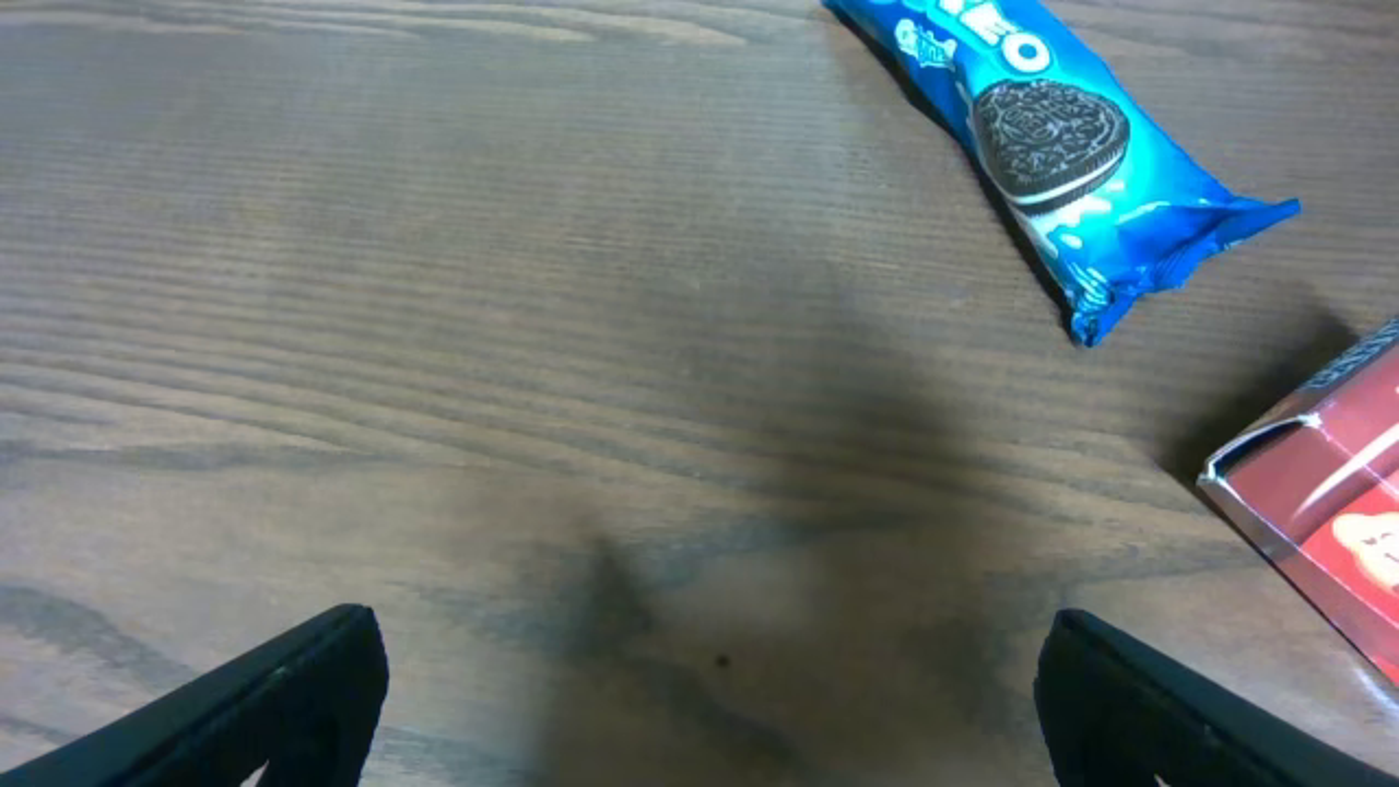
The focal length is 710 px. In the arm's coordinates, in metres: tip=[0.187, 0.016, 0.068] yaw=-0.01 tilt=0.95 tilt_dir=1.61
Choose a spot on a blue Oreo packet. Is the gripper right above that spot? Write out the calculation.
Blue Oreo packet: at (1124, 215)
Where the gripper would land: (720, 700)
Gap right in the picture ≈ 0.106 m
Gap up in the picture ≈ 0.112 m
Picture right, in the arm's axes = (cos(yaw), sin(yaw)) = (cos(-0.01), sin(-0.01)) = (1.000, -0.010)
Picture up, in the arm's axes = (-sin(yaw), cos(yaw)) = (0.010, 1.000)
Move = gap right × picture right + gap up × picture up = 0.106 × (1.000, -0.010) + 0.112 × (0.010, 1.000) = (0.107, 0.111) m
New position = tip + move = (0.187, 0.016) + (0.107, 0.111) = (0.294, 0.127) m
Length of the move = √(0.107² + 0.111²) = 0.154 m
Lined up (within 0.02 m)? 0.154 ≥ 0.02, so no
